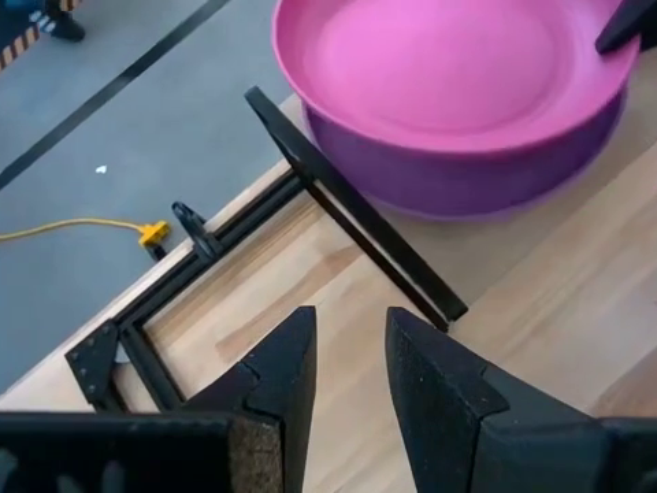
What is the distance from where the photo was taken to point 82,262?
5.035 feet

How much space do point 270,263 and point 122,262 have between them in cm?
123.1

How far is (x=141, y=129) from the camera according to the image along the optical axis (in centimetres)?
166.5

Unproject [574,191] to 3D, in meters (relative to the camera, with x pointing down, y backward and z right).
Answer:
(-0.034, -0.274, 0.150)

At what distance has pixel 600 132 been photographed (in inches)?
9.76

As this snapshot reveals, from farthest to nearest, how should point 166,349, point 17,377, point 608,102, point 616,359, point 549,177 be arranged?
point 17,377, point 166,349, point 616,359, point 549,177, point 608,102

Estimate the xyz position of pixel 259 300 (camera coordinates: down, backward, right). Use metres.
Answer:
(0.055, -0.450, -0.071)

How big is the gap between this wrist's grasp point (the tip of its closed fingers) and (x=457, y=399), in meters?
0.046

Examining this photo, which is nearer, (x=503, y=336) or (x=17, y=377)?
(x=503, y=336)

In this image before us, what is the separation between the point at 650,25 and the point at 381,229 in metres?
0.168

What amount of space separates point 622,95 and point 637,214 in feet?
0.625

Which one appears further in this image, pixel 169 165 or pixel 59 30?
pixel 59 30

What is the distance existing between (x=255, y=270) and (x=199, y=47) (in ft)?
5.142

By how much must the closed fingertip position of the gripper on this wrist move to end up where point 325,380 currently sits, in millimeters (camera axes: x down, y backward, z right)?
(105, -305, -11)

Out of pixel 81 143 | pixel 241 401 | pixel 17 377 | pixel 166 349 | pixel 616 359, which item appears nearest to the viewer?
pixel 241 401

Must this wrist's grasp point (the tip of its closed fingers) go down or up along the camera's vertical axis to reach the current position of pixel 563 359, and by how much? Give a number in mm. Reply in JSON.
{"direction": "down", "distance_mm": 77}

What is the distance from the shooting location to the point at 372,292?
16.93 inches

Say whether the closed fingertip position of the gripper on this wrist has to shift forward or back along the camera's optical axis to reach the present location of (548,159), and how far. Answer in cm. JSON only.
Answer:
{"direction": "forward", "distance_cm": 12.7}

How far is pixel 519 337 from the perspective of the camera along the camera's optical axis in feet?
1.291

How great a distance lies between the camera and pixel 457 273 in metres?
0.271

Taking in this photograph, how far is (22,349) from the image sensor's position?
147.4 centimetres

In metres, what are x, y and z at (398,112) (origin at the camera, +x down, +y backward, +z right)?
(-0.074, -0.247, 0.039)

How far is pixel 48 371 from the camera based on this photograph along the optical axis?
45.9 centimetres

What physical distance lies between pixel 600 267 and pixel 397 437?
9.23 inches

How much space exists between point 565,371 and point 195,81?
1.659m

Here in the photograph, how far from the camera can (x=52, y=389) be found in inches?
17.90

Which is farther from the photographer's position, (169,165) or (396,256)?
(169,165)
